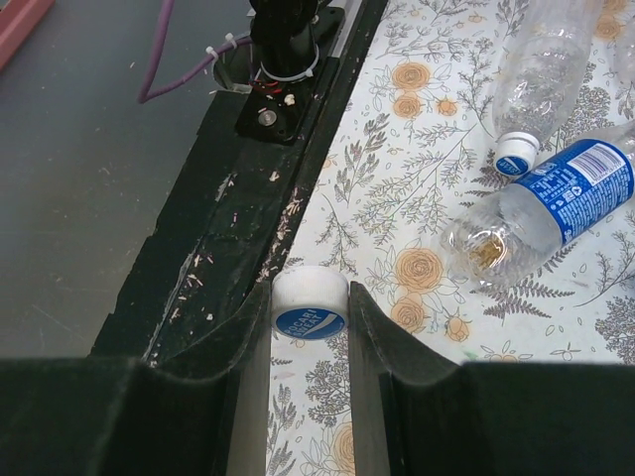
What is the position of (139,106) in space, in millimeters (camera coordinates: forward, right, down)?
(460, -212, -162)

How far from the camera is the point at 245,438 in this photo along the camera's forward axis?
0.07 metres

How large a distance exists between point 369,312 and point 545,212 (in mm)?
226

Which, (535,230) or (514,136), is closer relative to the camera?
(535,230)

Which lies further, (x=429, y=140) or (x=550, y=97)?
(x=429, y=140)

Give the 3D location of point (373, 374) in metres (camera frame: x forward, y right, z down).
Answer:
(0.072, 0.010, 0.024)

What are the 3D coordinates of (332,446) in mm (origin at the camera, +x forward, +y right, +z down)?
(288, 11, 152)

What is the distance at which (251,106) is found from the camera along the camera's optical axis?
1.388 feet

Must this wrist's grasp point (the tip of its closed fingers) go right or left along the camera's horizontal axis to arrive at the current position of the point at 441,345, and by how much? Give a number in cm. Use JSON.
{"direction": "right", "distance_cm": 9.8}

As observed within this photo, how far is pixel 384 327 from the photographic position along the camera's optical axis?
0.326 ft

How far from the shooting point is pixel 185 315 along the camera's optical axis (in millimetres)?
351

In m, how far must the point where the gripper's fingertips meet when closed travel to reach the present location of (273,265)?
0.22

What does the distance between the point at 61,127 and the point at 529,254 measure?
523 mm

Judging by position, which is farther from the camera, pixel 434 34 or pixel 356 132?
pixel 434 34

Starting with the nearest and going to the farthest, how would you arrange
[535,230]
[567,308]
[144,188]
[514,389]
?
[514,389], [535,230], [567,308], [144,188]

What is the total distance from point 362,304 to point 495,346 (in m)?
0.23

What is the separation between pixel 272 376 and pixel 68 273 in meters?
0.36

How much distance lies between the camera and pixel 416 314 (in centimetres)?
31.6

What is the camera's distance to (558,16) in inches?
13.87

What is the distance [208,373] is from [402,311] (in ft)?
0.87

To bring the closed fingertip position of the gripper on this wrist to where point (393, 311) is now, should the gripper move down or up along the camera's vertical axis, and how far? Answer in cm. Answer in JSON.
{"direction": "down", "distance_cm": 3.8}

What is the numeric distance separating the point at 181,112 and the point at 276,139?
12.9 centimetres

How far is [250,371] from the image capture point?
3.07 inches

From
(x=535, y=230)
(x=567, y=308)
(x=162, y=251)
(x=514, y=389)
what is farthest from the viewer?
(x=162, y=251)

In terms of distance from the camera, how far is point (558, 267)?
313 millimetres

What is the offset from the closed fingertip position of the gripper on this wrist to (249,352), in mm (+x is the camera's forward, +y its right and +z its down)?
(-65, -13, 5)

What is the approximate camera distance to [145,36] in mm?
510
